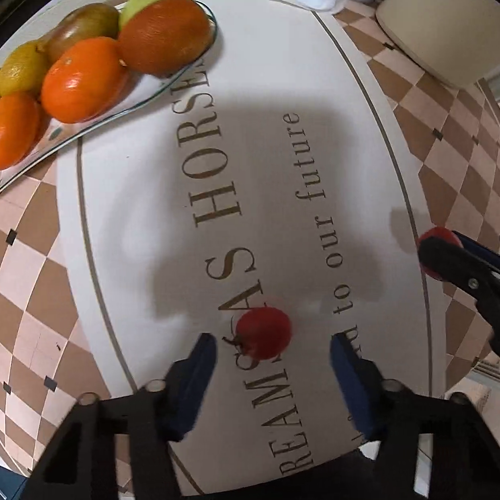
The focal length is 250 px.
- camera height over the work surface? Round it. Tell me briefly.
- The camera is 15 cm above the work surface.
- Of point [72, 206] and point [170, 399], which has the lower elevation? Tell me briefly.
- The one that's lower is point [72, 206].
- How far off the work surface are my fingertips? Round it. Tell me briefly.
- The tool tip's height over the work surface is 2 cm.
